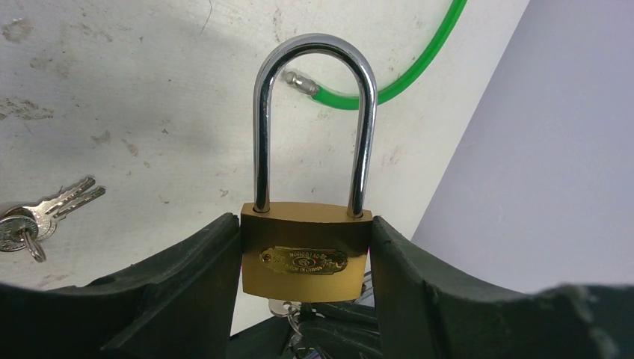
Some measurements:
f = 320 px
Looking at this picture, how long is the brass padlock near x=304, y=238 in cm? Answer in a sentence.
Judging from the image, the brass padlock near x=304, y=238 is about 11.5 cm long.
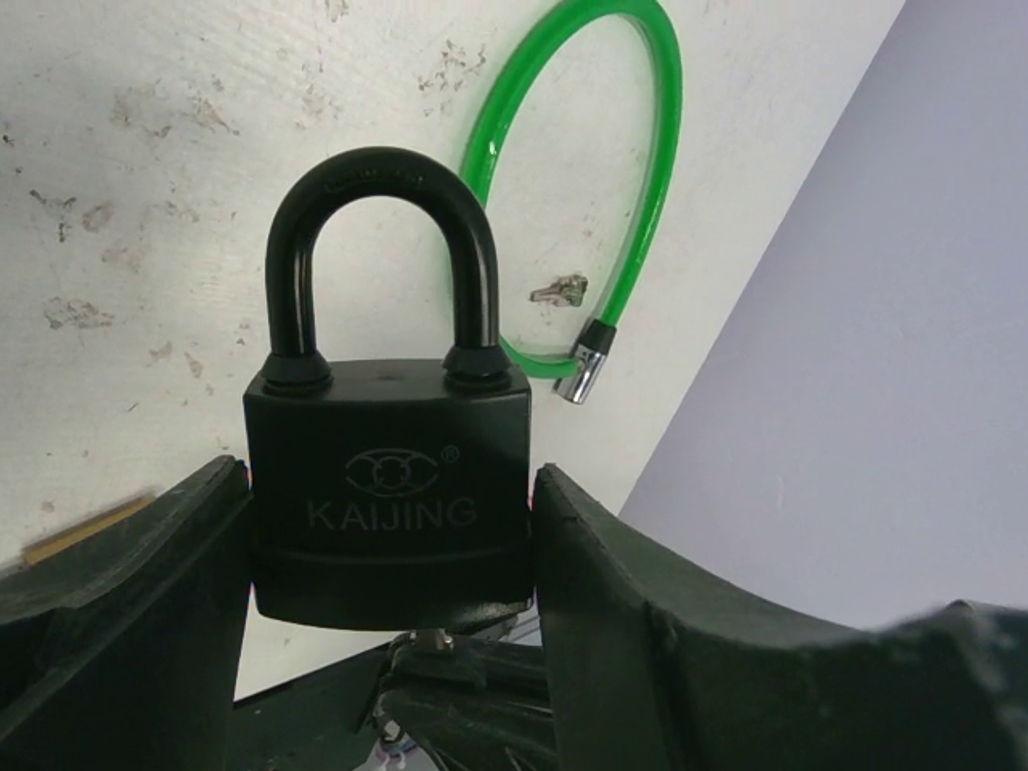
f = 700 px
Looking at this picture, how long is the black padlock near x=387, y=440 in cm? Answer in a sentence.
Judging from the image, the black padlock near x=387, y=440 is about 8.7 cm long.
